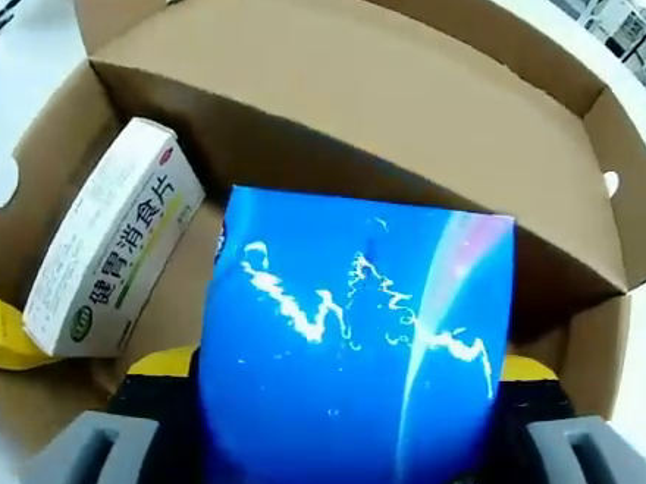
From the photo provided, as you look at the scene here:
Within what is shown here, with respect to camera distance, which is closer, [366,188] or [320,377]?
[320,377]

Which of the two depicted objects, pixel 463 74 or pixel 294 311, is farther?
pixel 463 74

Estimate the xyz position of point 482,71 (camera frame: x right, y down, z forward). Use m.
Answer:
(0.096, -0.101, 0.148)

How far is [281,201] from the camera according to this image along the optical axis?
0.09m

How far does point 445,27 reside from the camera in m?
0.16

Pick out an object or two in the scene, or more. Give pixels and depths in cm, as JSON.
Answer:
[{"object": "raised lid", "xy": [425, 19], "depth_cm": 16.2}, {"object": "soft blue packet", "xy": [350, 342], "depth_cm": 7.5}, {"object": "open cardboard shoe box", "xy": [322, 62], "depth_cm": 11.6}, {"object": "white medicine carton", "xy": [115, 244], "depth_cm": 11.3}]

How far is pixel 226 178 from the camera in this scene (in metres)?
0.15

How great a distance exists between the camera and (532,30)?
0.438ft

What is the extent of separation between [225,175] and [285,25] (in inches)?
3.29

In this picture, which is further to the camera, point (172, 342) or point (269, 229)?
point (172, 342)

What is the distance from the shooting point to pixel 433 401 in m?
0.07

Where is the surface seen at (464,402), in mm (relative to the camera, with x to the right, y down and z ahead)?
(38, 45, 71)

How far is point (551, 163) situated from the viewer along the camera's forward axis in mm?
120

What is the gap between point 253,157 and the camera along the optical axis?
12.4 cm

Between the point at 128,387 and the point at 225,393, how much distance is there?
0.105ft

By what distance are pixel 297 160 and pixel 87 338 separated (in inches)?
5.13

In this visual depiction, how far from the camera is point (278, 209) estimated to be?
0.09 metres

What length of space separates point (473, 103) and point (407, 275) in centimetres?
10.1
